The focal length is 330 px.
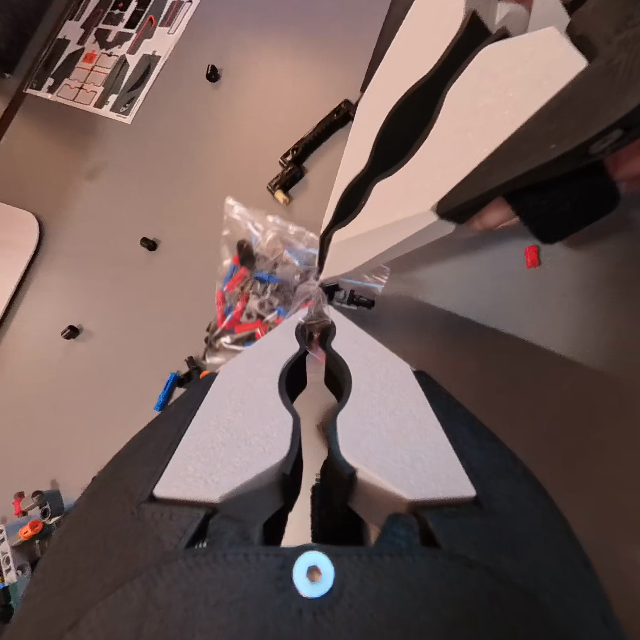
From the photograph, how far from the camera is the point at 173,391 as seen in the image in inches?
7.77

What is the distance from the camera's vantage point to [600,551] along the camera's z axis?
0.124m

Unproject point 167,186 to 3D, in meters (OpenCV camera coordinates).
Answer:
(-0.108, -0.093, 0.243)

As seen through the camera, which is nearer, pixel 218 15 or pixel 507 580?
pixel 507 580

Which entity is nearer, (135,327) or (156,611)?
(156,611)

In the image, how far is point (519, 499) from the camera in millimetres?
61

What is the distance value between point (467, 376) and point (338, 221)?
9.2cm

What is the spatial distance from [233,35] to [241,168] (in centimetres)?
11.7

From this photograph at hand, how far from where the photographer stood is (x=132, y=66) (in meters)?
0.290

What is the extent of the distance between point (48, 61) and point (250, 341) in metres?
0.365

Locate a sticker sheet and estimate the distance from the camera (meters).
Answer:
(120, 35), 0.307 meters

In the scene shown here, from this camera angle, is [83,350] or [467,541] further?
[83,350]

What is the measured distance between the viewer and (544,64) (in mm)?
78

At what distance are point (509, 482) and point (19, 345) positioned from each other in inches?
12.47

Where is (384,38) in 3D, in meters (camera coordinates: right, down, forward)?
(0.021, -0.091, 0.116)

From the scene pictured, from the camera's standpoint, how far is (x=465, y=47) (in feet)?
0.318

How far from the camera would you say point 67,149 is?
28.7 cm

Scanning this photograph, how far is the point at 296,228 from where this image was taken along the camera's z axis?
0.202 m
